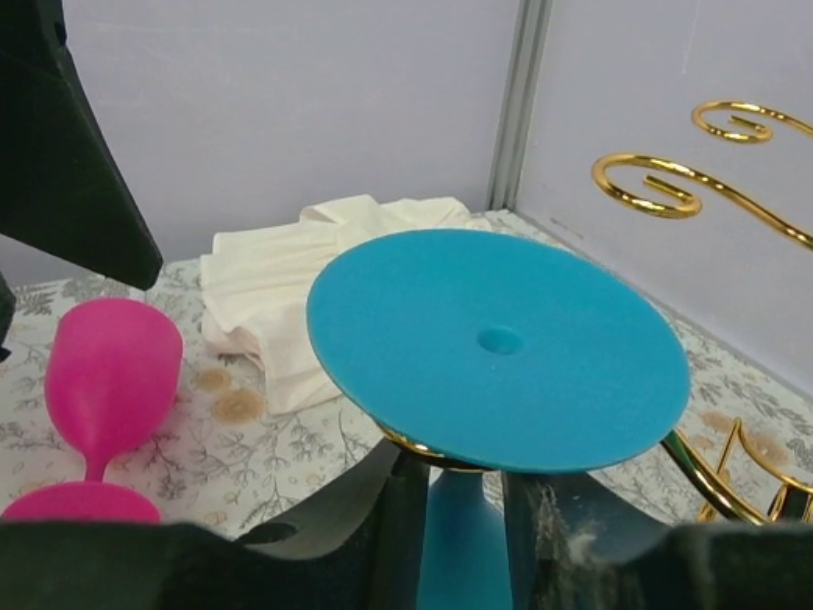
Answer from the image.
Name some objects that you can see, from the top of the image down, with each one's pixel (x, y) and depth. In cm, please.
1. white cloth: [256, 284], 54.5 cm
2. pink wine glass: [114, 364], 38.5 cm

